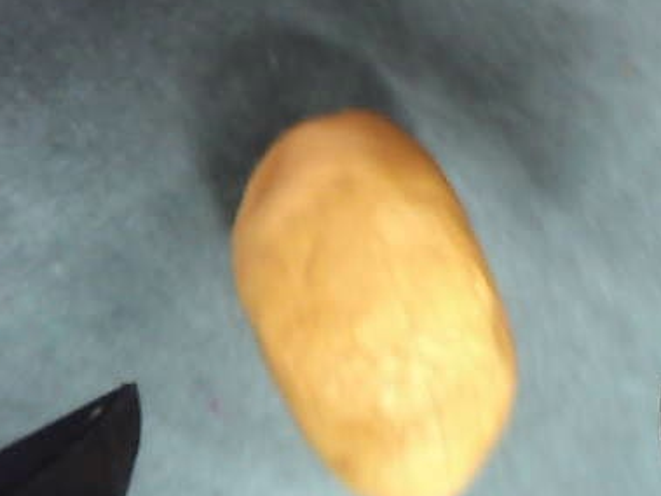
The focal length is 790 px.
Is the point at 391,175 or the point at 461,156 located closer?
the point at 391,175

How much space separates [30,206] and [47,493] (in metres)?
0.126

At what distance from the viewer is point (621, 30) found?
200 mm

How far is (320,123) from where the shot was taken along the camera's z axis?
0.575 ft

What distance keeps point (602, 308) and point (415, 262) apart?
8.0 cm

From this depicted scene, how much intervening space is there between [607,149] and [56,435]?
15.3 centimetres

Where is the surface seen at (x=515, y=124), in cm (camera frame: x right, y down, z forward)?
(4.9, -3.3, 20.6)

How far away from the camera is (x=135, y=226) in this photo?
21.6cm

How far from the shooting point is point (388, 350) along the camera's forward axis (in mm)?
154

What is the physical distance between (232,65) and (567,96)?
0.088 metres

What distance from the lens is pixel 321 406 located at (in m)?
0.160

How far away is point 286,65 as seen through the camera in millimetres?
207

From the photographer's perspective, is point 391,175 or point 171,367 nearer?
point 391,175

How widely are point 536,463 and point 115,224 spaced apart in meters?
0.133

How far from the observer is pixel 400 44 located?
204 millimetres

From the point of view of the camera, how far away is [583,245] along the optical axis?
209 mm

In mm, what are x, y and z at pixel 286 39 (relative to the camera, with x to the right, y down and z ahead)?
(-11, -54, 206)

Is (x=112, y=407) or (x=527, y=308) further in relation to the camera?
(x=527, y=308)

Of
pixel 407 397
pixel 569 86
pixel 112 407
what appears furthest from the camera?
pixel 569 86

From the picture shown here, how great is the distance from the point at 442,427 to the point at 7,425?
131 millimetres

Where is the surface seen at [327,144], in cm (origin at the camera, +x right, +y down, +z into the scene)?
(-0.1, -2.2, 16.8)

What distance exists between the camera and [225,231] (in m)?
0.215

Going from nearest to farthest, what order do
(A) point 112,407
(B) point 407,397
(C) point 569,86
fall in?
(A) point 112,407 < (B) point 407,397 < (C) point 569,86
